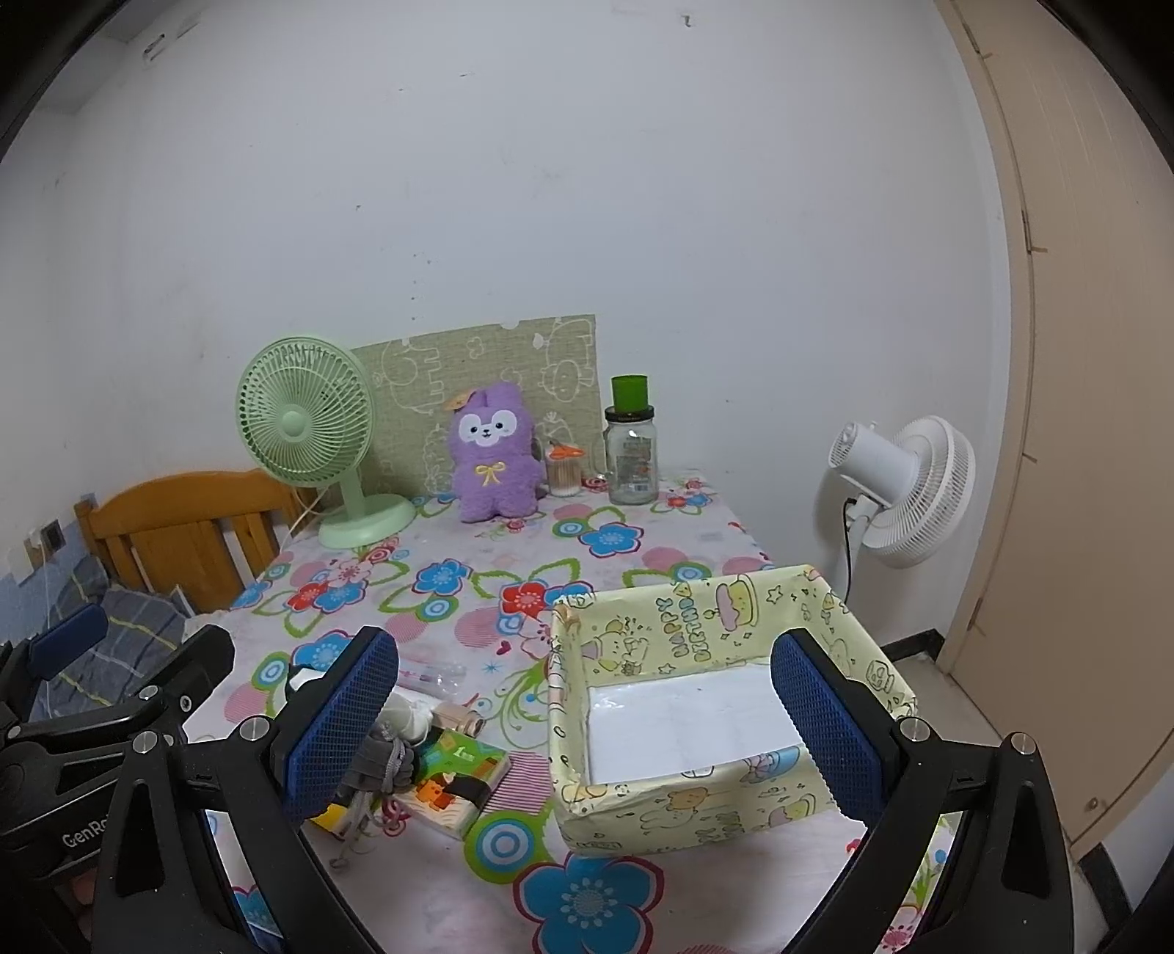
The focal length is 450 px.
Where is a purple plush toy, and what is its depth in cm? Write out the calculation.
Location: (499, 475)
Endpoints: (451, 455), (530, 447)
Apparent size = √((530 - 451)² + (455 - 447)²) = 79 px
Actual size ≈ 12.2 cm
Distance from the camera = focal length × actual size / apparent size = 450 × 12.2 / 79 = 69.5 cm
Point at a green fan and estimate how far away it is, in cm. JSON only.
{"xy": [303, 395], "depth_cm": 48.8}
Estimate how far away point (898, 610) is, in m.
1.008
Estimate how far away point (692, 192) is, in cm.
61.5
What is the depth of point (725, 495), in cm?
83.1
